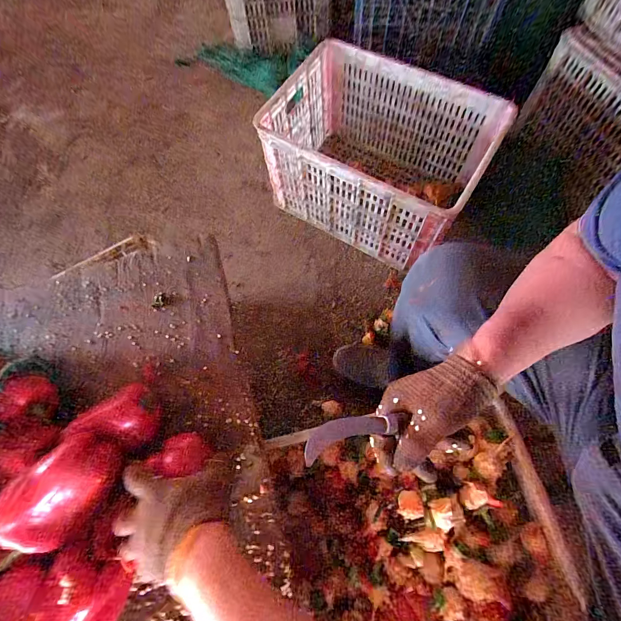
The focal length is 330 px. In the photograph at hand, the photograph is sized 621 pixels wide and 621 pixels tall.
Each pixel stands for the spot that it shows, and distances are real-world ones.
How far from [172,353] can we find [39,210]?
99.0 centimetres

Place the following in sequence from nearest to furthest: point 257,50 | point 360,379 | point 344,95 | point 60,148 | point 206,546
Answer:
1. point 206,546
2. point 360,379
3. point 344,95
4. point 60,148
5. point 257,50

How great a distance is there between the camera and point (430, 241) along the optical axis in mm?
791

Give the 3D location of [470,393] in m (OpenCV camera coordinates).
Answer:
(0.149, 0.077, 0.309)

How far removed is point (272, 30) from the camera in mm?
1256

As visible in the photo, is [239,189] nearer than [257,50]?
Yes

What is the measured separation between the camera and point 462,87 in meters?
0.83

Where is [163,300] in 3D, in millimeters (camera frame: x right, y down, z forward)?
(-245, -16, 553)

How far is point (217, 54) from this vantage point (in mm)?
1324

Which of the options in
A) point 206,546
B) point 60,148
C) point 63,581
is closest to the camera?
point 206,546

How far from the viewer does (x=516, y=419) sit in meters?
0.51

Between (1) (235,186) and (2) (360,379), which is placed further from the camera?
(1) (235,186)

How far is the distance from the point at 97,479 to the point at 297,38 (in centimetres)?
167.6

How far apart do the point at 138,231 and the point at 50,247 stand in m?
0.30

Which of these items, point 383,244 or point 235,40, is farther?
point 235,40

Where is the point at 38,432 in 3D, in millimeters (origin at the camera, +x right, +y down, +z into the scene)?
(-365, 163, 446)

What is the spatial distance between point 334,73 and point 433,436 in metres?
1.07

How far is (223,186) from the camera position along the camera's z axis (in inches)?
44.38

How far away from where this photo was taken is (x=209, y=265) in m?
0.57

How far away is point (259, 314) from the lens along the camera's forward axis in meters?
0.93

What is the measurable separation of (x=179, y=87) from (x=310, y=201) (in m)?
0.80

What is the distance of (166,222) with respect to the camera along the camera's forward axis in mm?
1097

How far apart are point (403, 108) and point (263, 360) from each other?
82.3 cm
